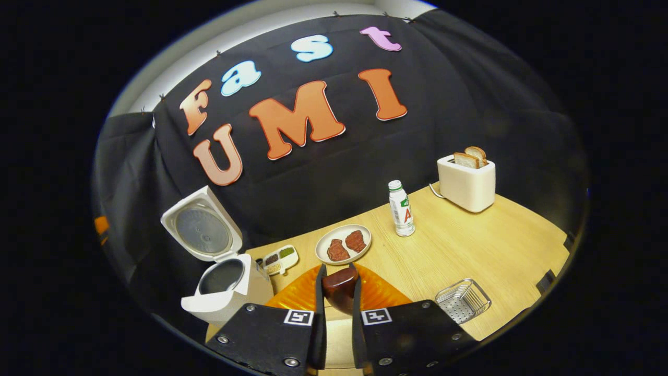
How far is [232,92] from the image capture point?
565 millimetres

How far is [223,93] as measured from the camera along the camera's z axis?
1.830 ft

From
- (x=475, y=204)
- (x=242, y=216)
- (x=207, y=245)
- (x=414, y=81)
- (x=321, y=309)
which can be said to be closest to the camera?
(x=321, y=309)

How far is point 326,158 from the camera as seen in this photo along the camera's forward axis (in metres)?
0.729

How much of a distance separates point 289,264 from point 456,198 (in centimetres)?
62.5

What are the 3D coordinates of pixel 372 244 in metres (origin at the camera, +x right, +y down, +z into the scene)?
(0.114, 0.182, 0.482)

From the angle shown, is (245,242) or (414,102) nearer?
(414,102)

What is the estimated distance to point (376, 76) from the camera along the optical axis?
1.933 feet

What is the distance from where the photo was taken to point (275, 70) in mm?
548

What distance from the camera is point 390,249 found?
427 mm

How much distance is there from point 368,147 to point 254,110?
56.1cm

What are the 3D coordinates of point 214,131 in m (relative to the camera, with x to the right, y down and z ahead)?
(-0.610, -0.344, 0.629)

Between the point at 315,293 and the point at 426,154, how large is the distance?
85.7 cm

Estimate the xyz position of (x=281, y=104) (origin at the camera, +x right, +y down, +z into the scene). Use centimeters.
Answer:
(-23.9, -43.7, 61.8)

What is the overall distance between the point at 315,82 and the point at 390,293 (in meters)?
0.810

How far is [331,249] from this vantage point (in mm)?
531

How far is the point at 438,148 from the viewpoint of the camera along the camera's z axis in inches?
28.80

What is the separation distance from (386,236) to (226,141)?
835 mm

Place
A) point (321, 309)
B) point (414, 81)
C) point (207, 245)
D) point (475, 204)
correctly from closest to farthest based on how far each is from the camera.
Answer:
1. point (321, 309)
2. point (475, 204)
3. point (207, 245)
4. point (414, 81)

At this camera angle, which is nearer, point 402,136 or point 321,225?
point 402,136

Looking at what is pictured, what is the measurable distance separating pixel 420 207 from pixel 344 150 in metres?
0.418

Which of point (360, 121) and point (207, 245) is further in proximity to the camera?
point (360, 121)

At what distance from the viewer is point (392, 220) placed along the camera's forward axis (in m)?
0.573
